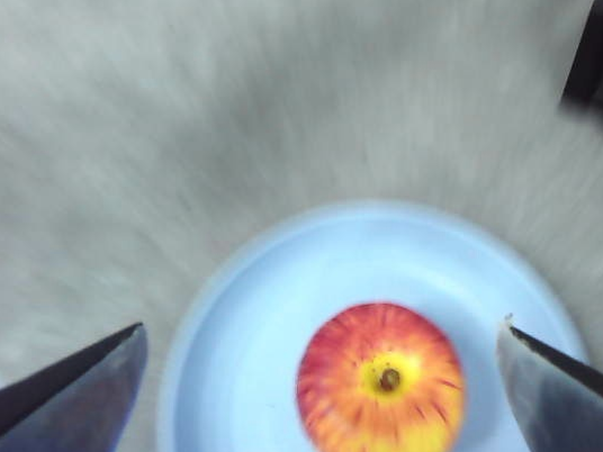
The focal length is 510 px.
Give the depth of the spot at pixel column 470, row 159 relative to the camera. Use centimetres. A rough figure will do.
~31 centimetres
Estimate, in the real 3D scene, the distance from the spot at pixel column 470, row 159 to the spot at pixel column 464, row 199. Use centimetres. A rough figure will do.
~3 centimetres
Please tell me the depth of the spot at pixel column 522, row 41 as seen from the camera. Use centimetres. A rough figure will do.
~34 centimetres
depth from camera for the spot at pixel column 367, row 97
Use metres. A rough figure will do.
~0.35 metres
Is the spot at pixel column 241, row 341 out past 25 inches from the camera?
No
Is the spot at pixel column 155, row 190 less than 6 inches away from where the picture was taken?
No
